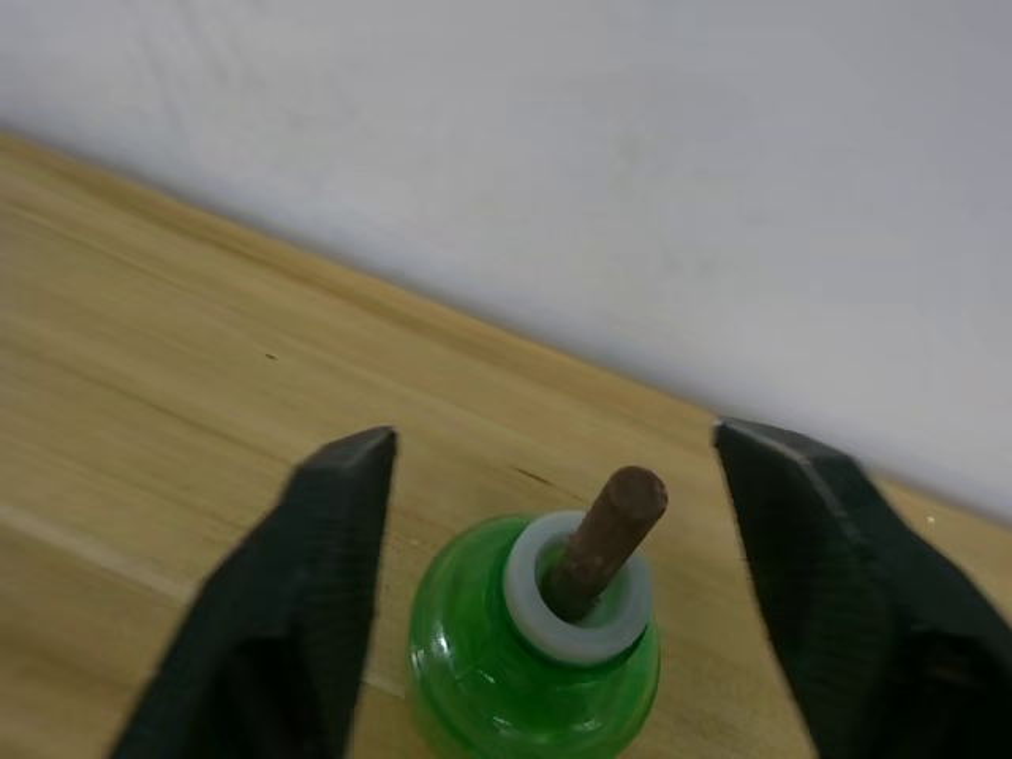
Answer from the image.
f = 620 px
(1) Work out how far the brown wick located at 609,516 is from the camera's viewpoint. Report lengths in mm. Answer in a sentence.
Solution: The camera is separated from the brown wick located at 609,516 by 80 mm.
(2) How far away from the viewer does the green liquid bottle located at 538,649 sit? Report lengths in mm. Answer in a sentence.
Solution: Measured from the camera, the green liquid bottle located at 538,649 is 87 mm away.
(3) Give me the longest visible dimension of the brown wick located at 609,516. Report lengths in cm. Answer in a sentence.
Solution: The longest side of the brown wick located at 609,516 is approximately 2.5 cm.
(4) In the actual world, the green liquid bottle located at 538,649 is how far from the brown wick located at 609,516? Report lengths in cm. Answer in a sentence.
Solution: The distance separating the green liquid bottle located at 538,649 and the brown wick located at 609,516 is roughly 2.3 cm.
